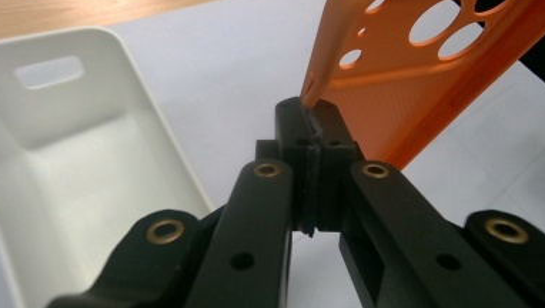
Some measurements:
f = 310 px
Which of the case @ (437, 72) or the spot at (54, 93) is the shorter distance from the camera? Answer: The nearer one is the case @ (437, 72).
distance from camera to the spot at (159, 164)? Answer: I'd say 27.4cm.
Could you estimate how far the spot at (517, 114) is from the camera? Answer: Roughly 42.4cm.
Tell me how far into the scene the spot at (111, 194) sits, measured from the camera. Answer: 25.5cm, roughly.
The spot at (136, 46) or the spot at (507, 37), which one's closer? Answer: the spot at (507, 37)
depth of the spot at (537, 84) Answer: Roughly 46.7cm.
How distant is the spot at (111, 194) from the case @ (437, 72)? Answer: approx 24.6cm
